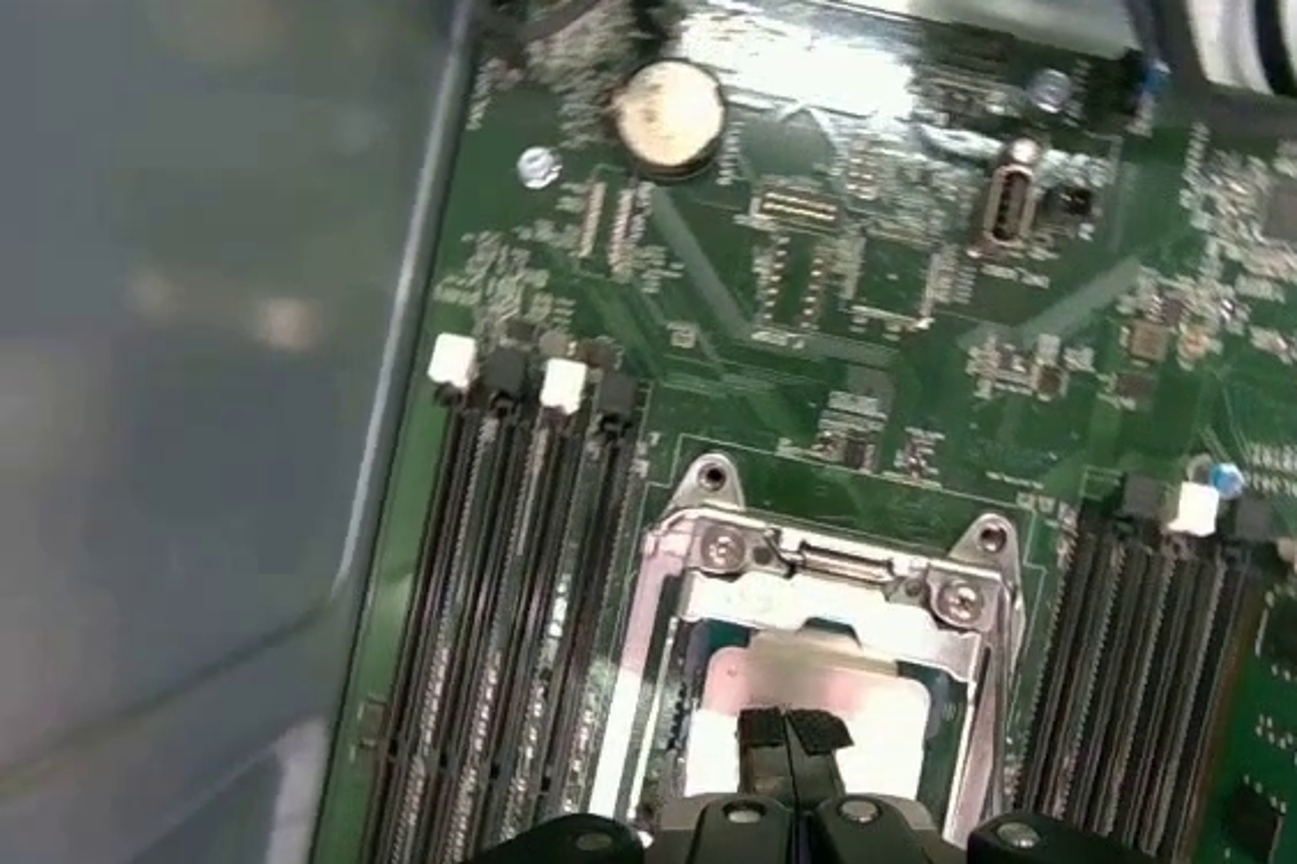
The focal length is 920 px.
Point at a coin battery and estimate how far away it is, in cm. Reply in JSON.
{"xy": [664, 114], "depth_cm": 17.3}
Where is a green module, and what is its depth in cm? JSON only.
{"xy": [1291, 722], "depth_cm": 15.8}
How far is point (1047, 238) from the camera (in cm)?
17.8
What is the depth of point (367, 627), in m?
0.18
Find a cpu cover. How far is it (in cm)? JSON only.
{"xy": [694, 579], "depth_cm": 17.5}
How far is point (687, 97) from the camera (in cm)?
17.3
